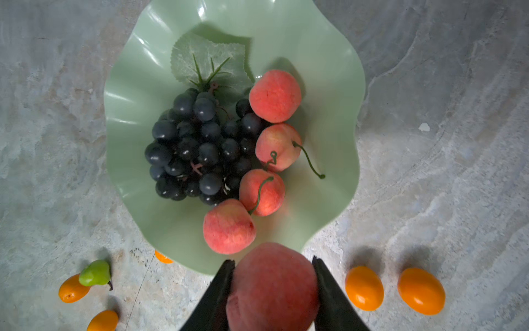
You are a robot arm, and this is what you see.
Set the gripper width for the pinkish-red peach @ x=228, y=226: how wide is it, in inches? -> The real-world width of the pinkish-red peach @ x=228, y=226 is close to 1.4 in.
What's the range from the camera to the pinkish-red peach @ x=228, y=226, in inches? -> The camera sees the pinkish-red peach @ x=228, y=226 at a depth of 5.1 in.
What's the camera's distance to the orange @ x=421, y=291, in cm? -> The depth of the orange @ x=421, y=291 is 15.2 cm.
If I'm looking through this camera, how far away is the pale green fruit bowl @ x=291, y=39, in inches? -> Seen from the camera, the pale green fruit bowl @ x=291, y=39 lies at a depth of 5.8 in.
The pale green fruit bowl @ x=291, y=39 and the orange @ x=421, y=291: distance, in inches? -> The segment joining the pale green fruit bowl @ x=291, y=39 and the orange @ x=421, y=291 has a length of 8.6 in.
